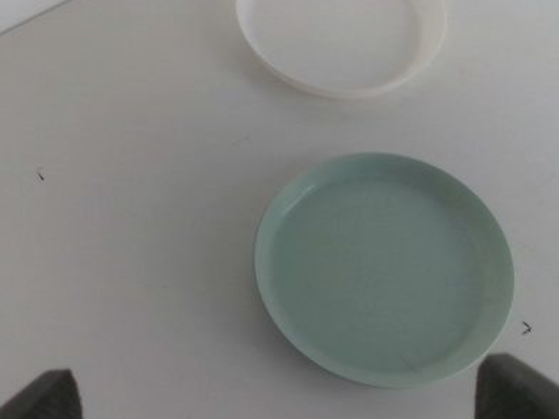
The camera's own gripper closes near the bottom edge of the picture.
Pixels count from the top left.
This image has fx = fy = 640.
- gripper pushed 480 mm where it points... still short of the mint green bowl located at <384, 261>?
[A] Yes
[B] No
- B
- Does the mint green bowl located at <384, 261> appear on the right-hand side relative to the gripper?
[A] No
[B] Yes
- B
